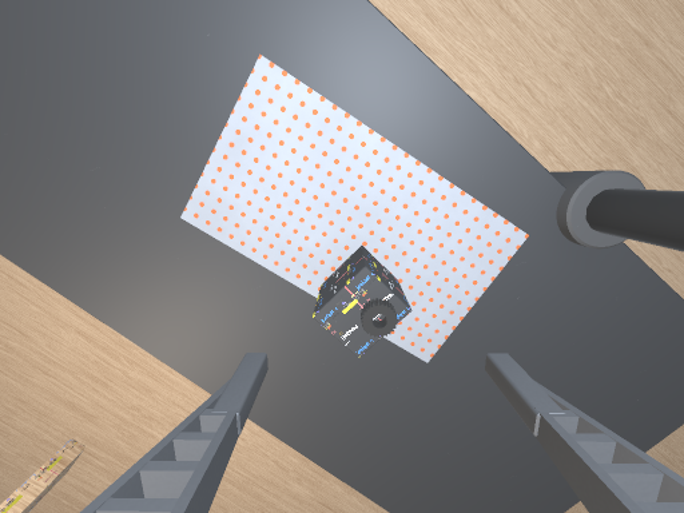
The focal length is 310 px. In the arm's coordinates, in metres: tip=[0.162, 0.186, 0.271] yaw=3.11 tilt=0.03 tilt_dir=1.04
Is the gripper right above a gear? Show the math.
Gear: at (378, 325)
Spot straight below the gripper: (357, 228)
Error right in the picture ≈ 0.019 m
Error up in the picture ≈ -0.077 m
Picture right, in the arm's axes = (cos(yaw), sin(yaw)) = (cos(3.11), sin(3.11)) = (-1.000, 0.032)
Picture up, in the arm's axes = (-sin(yaw), cos(yaw)) = (-0.032, -1.000)
Move = error right × picture right + error up × picture up = 0.019 × (-1.000, 0.032) + (-0.077) × (-0.032, -1.000) = (-0.017, 0.078) m
Target = tip + move = (0.162, 0.186) + (-0.017, 0.078) = (0.145, 0.264) m
Distance to move = √((-0.017)² + 0.078²) = 0.080 m
Lined up (within 0.02 m)? 0.080 ≥ 0.02, so no
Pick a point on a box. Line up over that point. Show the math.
Box: at (357, 297)
Spot straight below the gripper: (357, 228)
Error right in the picture ≈ -0.001 m
Error up in the picture ≈ -0.052 m
Picture right, in the arm's axes = (cos(yaw), sin(yaw)) = (cos(3.11), sin(3.11)) = (-1.000, 0.032)
Picture up, in the arm's axes = (-sin(yaw), cos(yaw)) = (-0.032, -1.000)
Move = error right × picture right + error up × picture up = -0.001 × (-1.000, 0.032) + (-0.052) × (-0.032, -1.000) = (0.003, 0.052) m
Target = tip + move = (0.162, 0.186) + (0.003, 0.052) = (0.165, 0.238) m
Distance to move = √(0.003² + 0.052²) = 0.052 m
Lined up before moving (within 0.02 m)? 0.052 ≥ 0.02, so no
